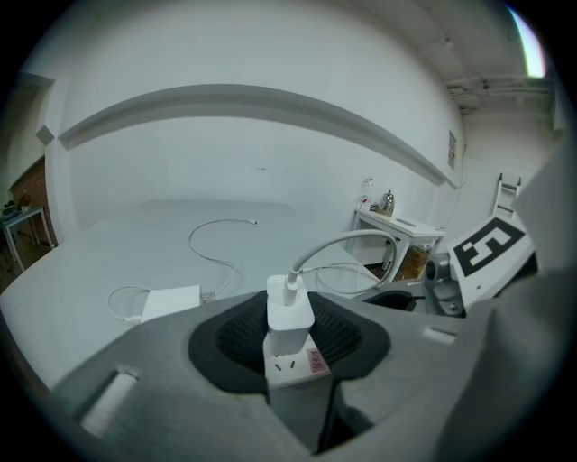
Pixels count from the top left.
How far is the white charger at (289, 310) from me, looking through this camera? A rough figure will do. Tell me briefly. Answer: It's 89 millimeters away.
